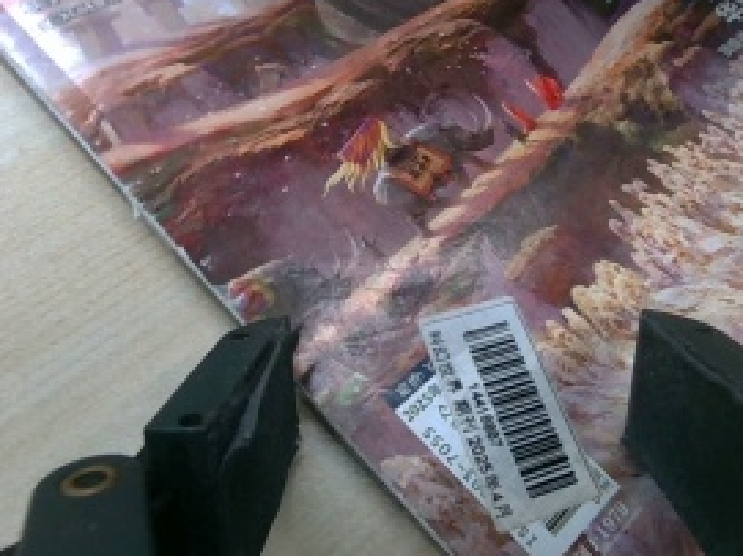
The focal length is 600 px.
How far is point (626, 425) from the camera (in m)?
0.105
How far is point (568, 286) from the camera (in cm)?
11.8
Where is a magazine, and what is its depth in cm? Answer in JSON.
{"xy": [497, 165], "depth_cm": 13.1}
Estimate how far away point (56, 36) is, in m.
0.137
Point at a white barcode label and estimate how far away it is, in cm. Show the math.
Position in the image: (511, 420)
Endpoints: (465, 311), (550, 516)
Size in pixels = √((550 − 465)² + (516 − 311)²) = 222 px
Actual size ≈ 3.9 cm
Distance from the camera = focal length × actual size ÷ size in pixels = 600 × 3.9 ÷ 222 = 10.5 cm
